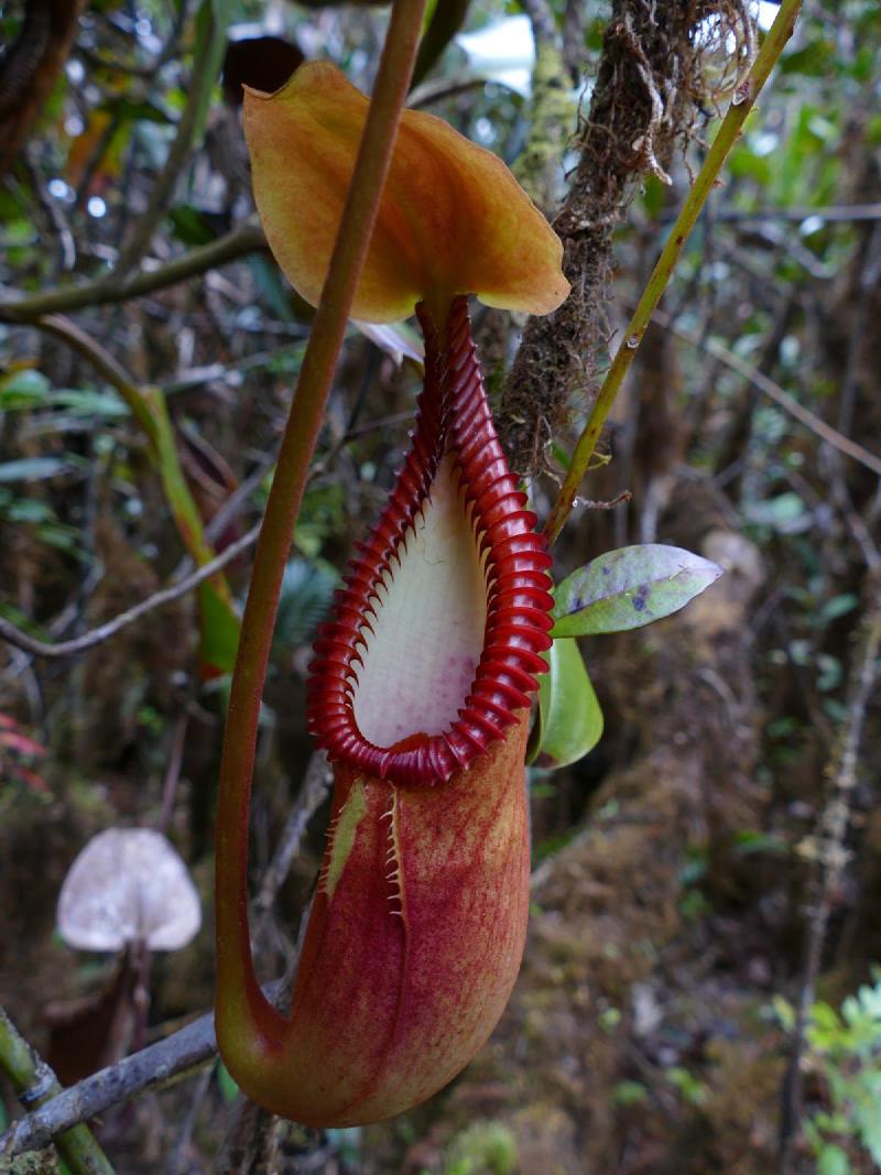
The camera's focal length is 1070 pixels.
Q: Let me know the depth of the green leaf at <630, 589>. Use millimeters.
A: 241 mm
Q: Estimate how far from the lens the surface at <438, 776> is. Use millimeters.
A: 238 mm
Q: The pitcher mouth at <437, 594> is how far from the camera? Use millimeters.
A: 270 mm
Q: Find the distance between the surface at <438, 776> and the pitcher mouth at <437, 594>. Use millimeters.
A: 51 mm
Q: quick q: the surface at <412, 774> under 170 mm from the cam?
A: nope
Q: Checking: how far is the surface at <443, 438> from my camera right now? Use millimeters.
A: 256 mm
Q: Is the surface at <397, 300> at less than 350 mm from the camera?
A: yep
